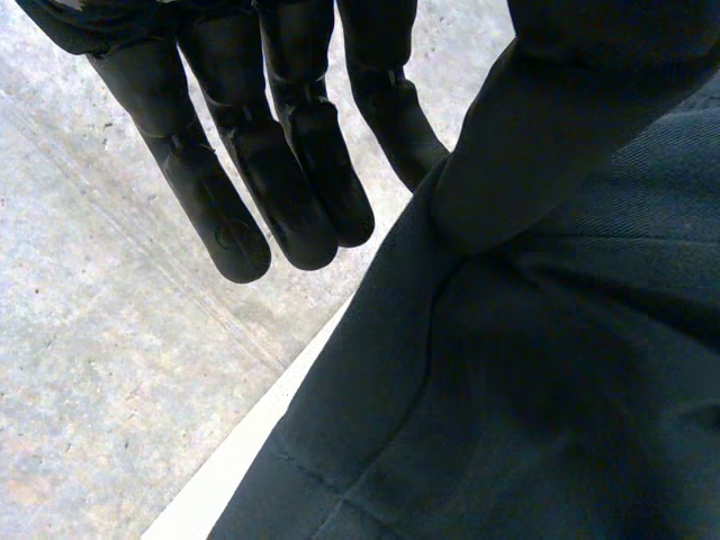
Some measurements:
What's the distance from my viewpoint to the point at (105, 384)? 57.6 centimetres.
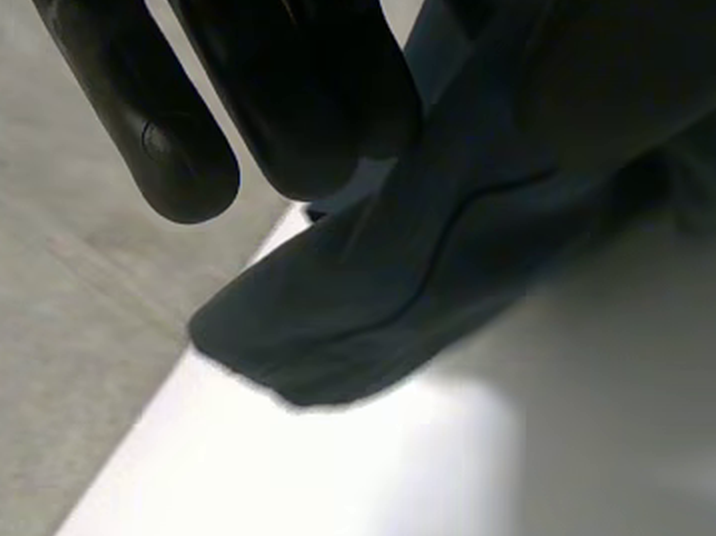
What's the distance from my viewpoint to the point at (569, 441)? 27.8 centimetres.
